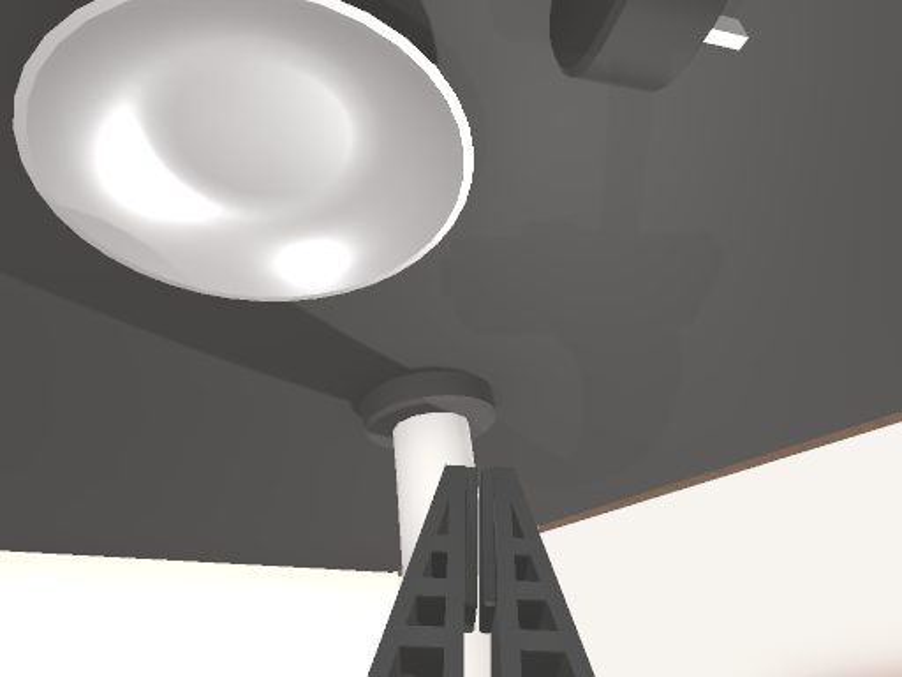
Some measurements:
<question>How much further along its pointing direction must the tool tip go to reach the level of the charger? Measure in inches.</question>
<answer>3.8</answer>
<question>Teleop check — nudging the hand 11 inches forward, would it still be short of the bowl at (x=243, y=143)? Answer yes or no.</question>
<answer>No.</answer>
<question>Lateral shift needed to align the end effector with the spot at (x=784, y=111)? Measure in inches. Positive means right.</question>
<answer>4.7</answer>
<question>So is the bowl left of the fingers, or right of them?</question>
<answer>left</answer>
<question>Give me the depth of the spot at (x=784, y=111). Measure in inches.</question>
<answer>9.7</answer>
